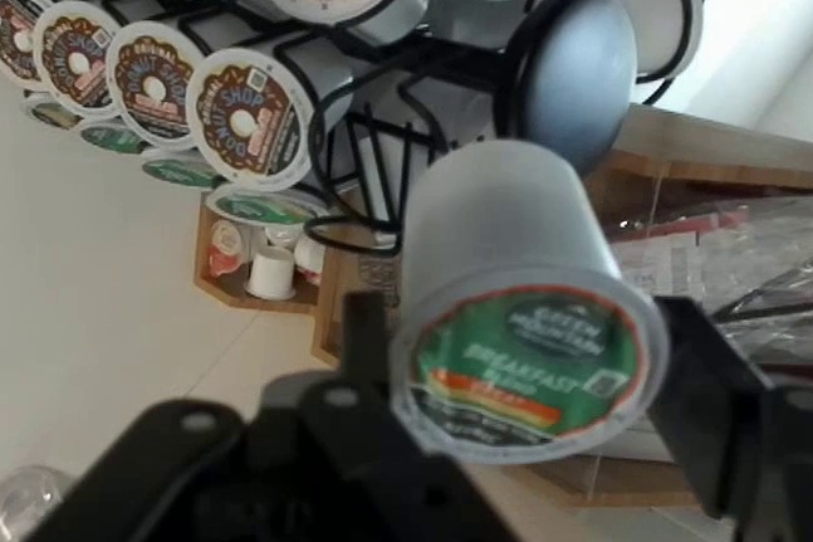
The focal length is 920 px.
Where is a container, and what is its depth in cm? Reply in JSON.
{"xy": [533, 338], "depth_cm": 14.5}
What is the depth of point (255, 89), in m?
0.298
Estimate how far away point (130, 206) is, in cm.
59.4
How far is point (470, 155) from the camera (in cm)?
18.0
